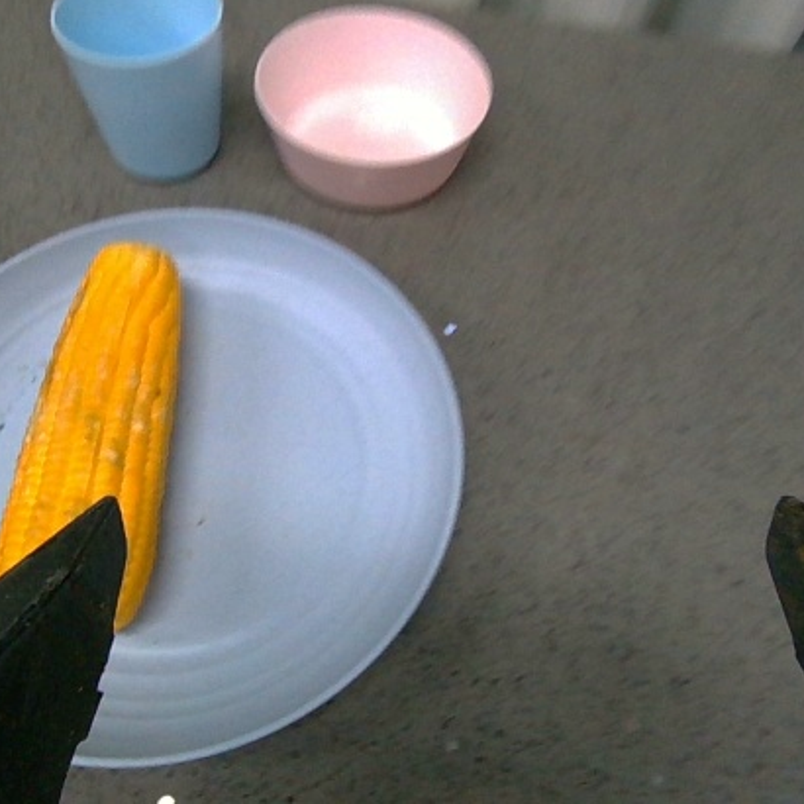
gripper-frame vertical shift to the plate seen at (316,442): down 13 cm
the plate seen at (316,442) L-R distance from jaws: left 3 cm
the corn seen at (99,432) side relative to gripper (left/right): left
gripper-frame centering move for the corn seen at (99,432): left 10 cm, then down 9 cm
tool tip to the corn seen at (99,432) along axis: 14 cm
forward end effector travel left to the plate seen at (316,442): 18 cm
